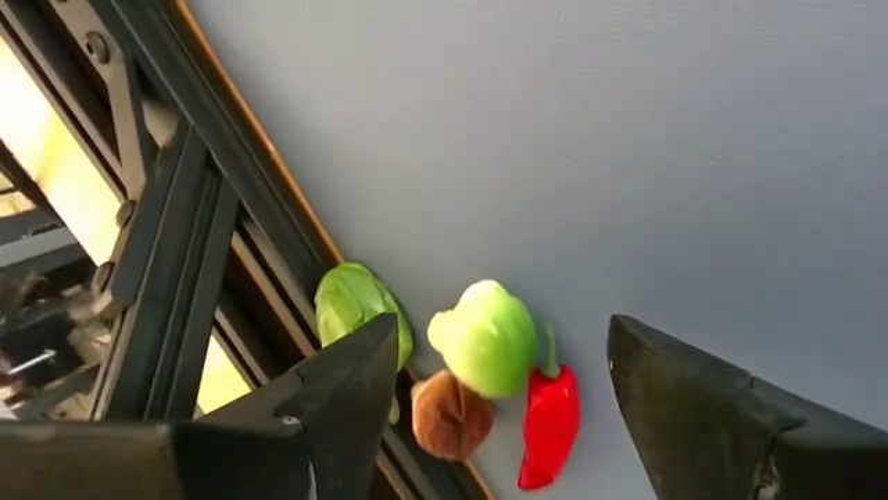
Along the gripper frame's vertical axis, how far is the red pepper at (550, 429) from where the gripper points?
Down: 52 mm.
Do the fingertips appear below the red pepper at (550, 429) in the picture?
No.
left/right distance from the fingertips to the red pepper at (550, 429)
Right: 24 mm.
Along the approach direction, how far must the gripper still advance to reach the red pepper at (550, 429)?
26 mm.
